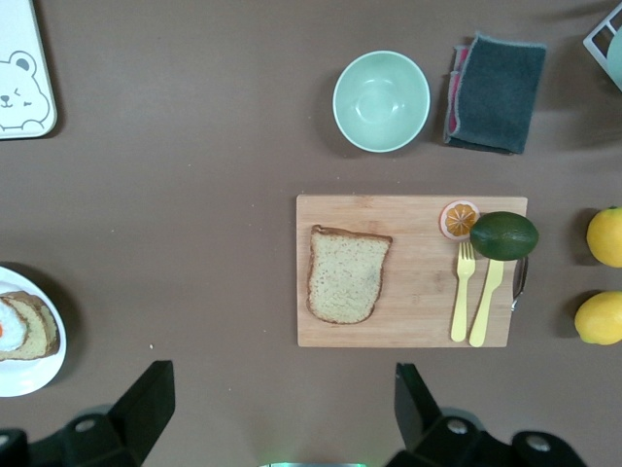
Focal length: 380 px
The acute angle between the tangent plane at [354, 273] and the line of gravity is 84°.
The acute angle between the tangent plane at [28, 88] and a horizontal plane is 1°.
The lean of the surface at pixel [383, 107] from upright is 83°.
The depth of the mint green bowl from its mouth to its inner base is 4.0 cm.
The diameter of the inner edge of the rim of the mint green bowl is 11.1 cm.
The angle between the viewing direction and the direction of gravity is 13°.
